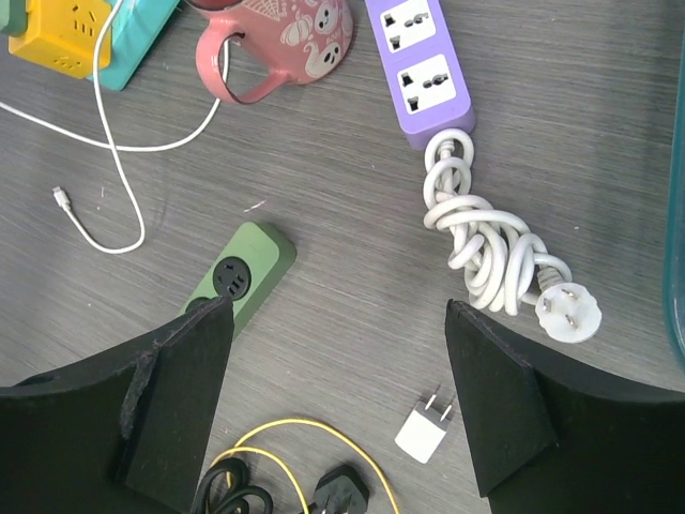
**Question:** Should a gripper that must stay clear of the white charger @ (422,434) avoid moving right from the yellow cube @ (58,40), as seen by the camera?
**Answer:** Yes

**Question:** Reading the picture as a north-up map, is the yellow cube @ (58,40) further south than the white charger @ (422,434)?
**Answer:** No

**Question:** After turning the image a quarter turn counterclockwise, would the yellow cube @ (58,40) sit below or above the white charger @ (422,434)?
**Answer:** Below

